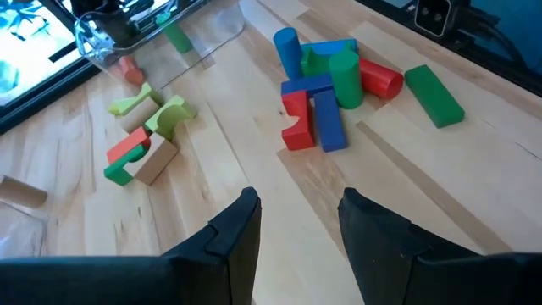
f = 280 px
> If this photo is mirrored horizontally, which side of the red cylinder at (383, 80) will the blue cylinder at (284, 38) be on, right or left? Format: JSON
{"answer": "right"}
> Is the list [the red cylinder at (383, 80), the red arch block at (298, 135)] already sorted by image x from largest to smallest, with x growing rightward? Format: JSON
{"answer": "yes"}
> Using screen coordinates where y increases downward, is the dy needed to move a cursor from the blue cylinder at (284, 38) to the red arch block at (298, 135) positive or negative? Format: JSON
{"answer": "positive"}
